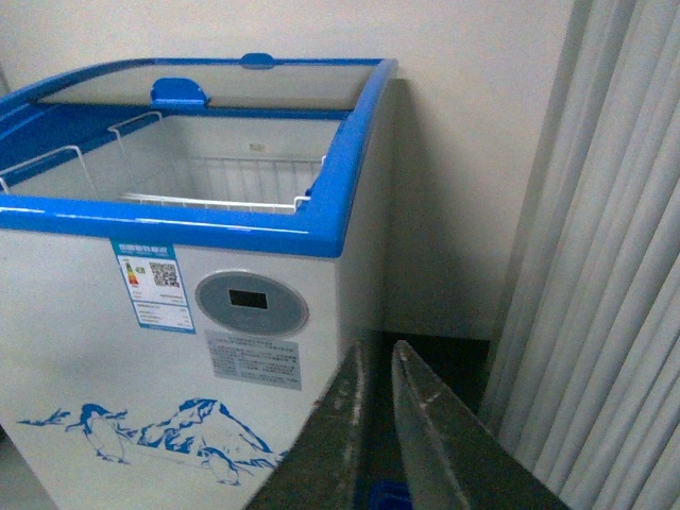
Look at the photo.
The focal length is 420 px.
Give me the range from the camera to the spot at (199, 447).
21.8 inches.
Give me the range from the camera to the spot at (82, 352).
19.5 inches.
Give me the range from the camera to the oval display located at (251, 303).
16.0 inches.
